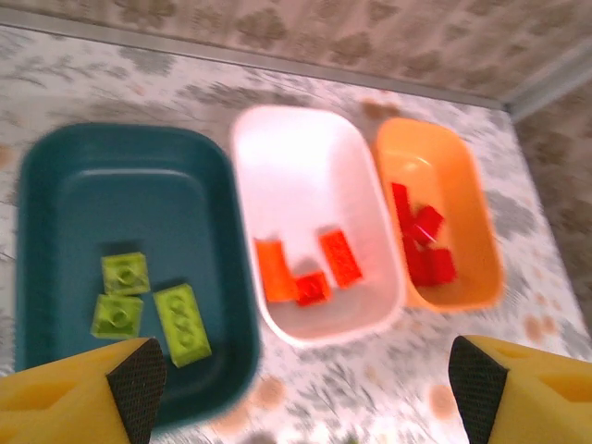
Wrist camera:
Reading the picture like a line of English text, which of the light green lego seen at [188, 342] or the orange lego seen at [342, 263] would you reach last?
the orange lego

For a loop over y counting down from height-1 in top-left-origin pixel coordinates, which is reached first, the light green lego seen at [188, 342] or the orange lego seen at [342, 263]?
the light green lego

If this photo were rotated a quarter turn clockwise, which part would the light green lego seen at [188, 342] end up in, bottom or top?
top

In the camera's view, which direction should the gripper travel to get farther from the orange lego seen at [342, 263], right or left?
left

